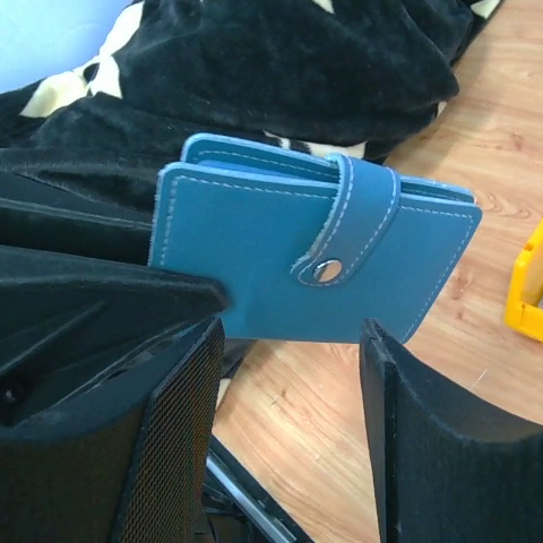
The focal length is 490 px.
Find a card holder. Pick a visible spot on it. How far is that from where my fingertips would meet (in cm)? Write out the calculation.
Where the fingertips would meet: at (291, 332), depth ≈ 14.9 cm
Card holder: at (330, 238), depth ≈ 14.2 cm
Ahead = object depth − fingertip depth = 14.2 − 14.9 = -0.7 cm
Right of the fingertips ≈ 1.2 cm
Down from the fingertips ≈ -2.8 cm
Distance = √(ahead² + right² + down²) = √((-0.7)² + 1.2² + (-2.8)²) = 3.1 cm
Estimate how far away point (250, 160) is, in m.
0.135
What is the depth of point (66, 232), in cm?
14.6
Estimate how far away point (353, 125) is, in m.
0.479
